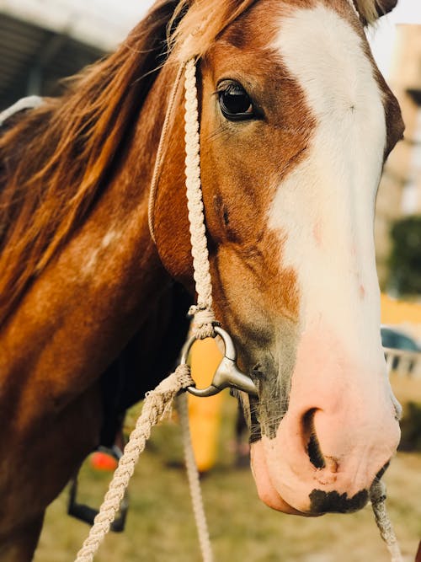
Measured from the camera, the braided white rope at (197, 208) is one hundred centimetres away.
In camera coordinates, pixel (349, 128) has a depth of ninety-two centimetres.
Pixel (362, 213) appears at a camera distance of ninety-one centimetres.
